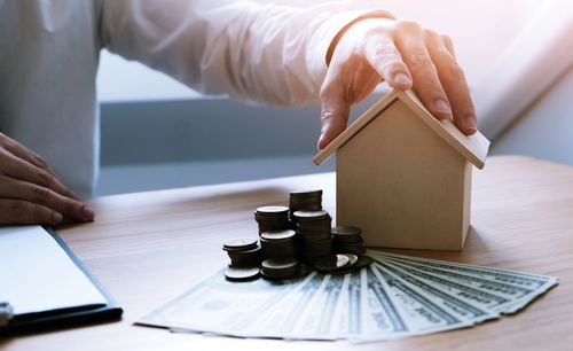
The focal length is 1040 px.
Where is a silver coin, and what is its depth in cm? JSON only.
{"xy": [241, 273], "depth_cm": 70.2}
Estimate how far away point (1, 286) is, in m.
0.673
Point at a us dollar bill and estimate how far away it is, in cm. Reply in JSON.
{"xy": [478, 271], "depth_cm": 70.0}
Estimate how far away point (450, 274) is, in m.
0.697
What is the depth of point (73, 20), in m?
1.081
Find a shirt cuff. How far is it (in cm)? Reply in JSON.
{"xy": [332, 38], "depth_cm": 90.2}
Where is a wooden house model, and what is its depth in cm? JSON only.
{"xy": [406, 176], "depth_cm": 75.2}
